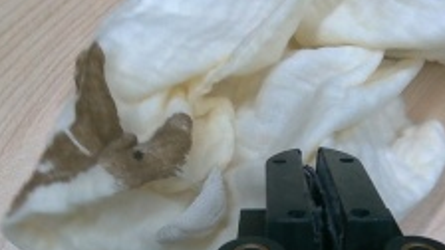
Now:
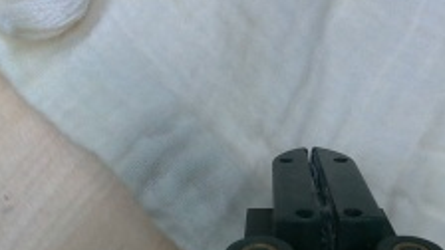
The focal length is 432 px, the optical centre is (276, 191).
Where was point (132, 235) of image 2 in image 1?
out of view
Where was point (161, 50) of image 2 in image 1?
out of view
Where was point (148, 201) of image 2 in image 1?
out of view
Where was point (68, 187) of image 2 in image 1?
out of view
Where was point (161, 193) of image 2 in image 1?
out of view
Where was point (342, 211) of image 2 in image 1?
on the gripper
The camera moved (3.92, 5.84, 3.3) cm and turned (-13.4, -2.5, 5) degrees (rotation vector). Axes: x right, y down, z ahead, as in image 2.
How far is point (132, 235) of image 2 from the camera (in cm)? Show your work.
Same point in image 1: out of view, so can't triangulate
Depth by eye ~ 10.7 cm
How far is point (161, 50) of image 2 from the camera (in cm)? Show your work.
Same point in image 1: out of view, so can't triangulate
Depth by eye ~ 11.2 cm
